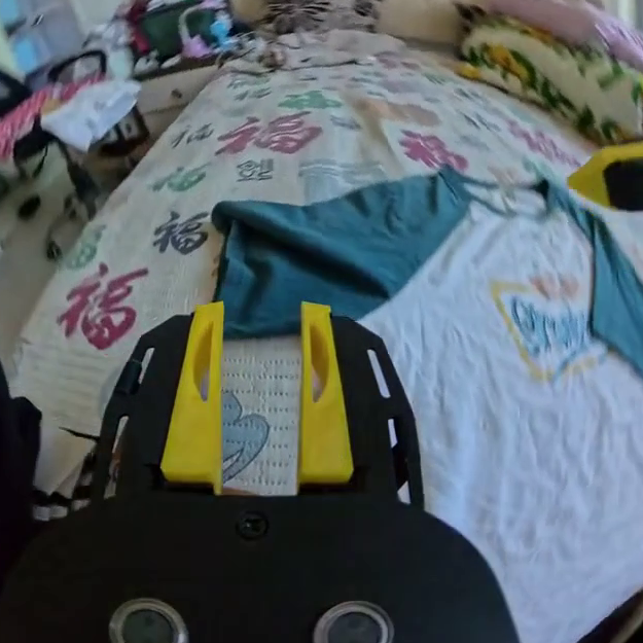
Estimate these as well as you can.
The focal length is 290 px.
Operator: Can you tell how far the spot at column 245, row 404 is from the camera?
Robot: 28.5 centimetres
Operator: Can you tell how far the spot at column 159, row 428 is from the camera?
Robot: 6.5 centimetres
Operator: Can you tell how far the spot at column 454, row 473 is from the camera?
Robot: 25.5 centimetres
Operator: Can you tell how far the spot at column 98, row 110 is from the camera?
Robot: 69.5 centimetres
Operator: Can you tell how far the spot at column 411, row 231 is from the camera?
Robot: 41.2 centimetres
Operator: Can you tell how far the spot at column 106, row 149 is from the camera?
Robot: 141.7 centimetres
